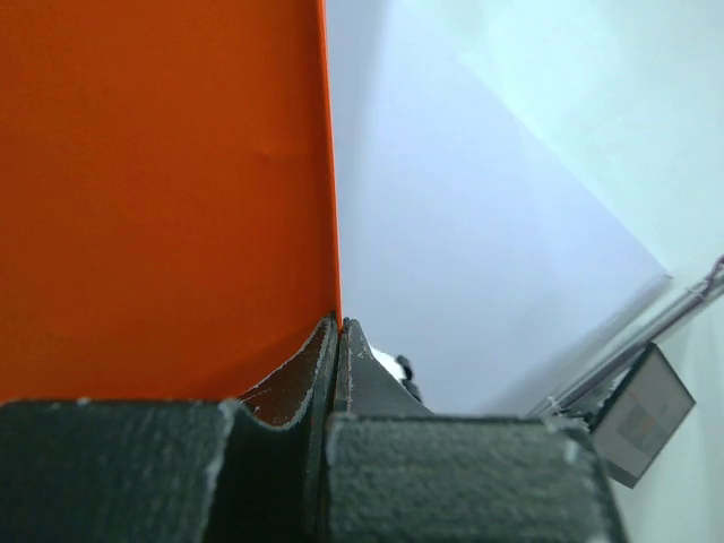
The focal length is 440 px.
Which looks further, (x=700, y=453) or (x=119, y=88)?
(x=700, y=453)

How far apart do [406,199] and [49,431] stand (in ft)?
2.664

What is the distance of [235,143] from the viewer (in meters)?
0.154

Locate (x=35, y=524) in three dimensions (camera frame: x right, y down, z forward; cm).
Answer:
(-2.1, 1.6, 2.9)

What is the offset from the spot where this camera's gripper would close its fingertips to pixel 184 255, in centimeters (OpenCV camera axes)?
(-5.9, -2.5, 1.4)

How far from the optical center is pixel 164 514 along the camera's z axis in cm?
2.9

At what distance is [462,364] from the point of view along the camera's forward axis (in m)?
0.841

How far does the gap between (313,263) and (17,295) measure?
0.108 m

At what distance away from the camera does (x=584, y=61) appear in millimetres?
764

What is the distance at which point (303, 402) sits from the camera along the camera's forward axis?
7.9 centimetres

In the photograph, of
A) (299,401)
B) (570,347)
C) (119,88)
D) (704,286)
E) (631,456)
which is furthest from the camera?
(570,347)

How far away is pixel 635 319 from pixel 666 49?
0.466m

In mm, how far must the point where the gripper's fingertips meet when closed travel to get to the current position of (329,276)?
24

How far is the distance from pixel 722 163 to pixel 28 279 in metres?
0.958

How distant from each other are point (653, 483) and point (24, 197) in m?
1.052

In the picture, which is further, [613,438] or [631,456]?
[631,456]

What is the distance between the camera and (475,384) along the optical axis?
2.756 feet

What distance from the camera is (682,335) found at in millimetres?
794

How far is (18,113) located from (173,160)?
5.2 cm

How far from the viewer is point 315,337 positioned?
12.1cm

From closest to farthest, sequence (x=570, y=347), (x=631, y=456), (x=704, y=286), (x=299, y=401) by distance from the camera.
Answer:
1. (x=299, y=401)
2. (x=704, y=286)
3. (x=631, y=456)
4. (x=570, y=347)

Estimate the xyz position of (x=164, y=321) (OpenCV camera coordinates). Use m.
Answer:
(-0.073, 0.018, 0.164)

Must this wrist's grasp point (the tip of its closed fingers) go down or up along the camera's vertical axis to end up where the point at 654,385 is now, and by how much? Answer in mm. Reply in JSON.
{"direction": "down", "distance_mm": 145}

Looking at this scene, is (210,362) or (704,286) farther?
(704,286)

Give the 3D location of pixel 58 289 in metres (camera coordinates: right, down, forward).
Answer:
(-0.110, 0.005, 0.160)

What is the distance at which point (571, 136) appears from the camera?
30.70 inches

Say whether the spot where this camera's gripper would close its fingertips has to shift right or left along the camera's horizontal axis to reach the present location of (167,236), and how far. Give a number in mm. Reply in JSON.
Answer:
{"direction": "left", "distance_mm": 65}
